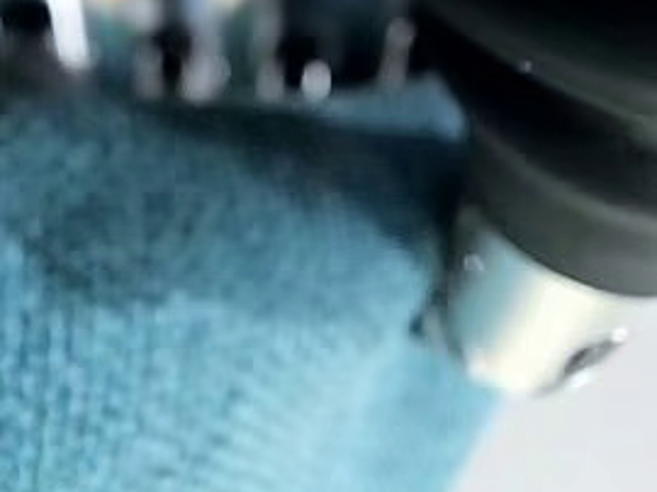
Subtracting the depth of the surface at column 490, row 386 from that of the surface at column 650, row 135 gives -0.044 m.
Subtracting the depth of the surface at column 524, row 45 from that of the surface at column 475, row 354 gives 0.031 m.
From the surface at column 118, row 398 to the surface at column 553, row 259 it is 0.048 m.
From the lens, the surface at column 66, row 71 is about 0.084 m away.
